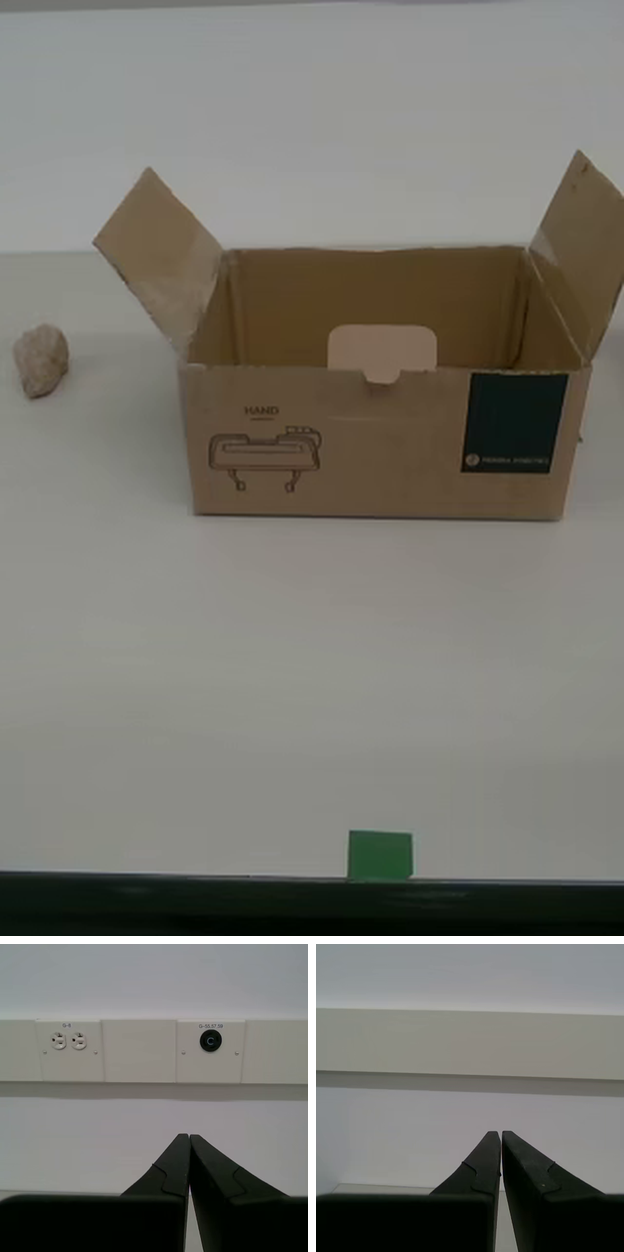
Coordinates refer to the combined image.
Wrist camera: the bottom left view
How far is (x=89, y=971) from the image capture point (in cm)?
45.7

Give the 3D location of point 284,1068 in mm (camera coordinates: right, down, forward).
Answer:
(245, -55, 456)

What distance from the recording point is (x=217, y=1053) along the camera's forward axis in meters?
0.455

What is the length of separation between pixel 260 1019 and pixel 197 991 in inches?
4.89

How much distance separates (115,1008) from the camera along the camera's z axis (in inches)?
18.61

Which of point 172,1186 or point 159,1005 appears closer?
point 172,1186

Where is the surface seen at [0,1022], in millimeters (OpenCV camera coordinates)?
(-278, -137, 467)

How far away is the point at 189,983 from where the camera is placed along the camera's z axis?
0.452m

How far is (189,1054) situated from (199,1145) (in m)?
0.383

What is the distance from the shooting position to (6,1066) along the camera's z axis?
1.614ft

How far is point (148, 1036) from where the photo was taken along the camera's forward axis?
456mm

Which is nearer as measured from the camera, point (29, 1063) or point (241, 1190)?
point (241, 1190)

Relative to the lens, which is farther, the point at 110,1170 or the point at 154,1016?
the point at 110,1170

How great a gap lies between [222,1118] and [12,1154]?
0.497 metres

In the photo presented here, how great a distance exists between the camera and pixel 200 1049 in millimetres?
455

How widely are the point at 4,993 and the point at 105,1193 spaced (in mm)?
480

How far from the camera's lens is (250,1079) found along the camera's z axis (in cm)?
46.6
